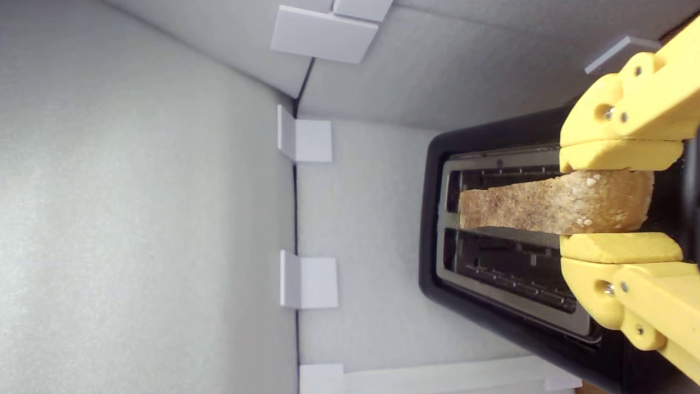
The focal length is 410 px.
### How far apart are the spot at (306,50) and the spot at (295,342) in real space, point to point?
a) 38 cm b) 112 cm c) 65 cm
a)

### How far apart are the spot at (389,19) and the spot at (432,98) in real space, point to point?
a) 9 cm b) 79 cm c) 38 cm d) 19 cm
d)

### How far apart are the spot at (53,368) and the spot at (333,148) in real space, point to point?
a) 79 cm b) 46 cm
b)

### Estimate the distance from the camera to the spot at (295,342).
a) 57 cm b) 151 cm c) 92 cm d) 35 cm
a)

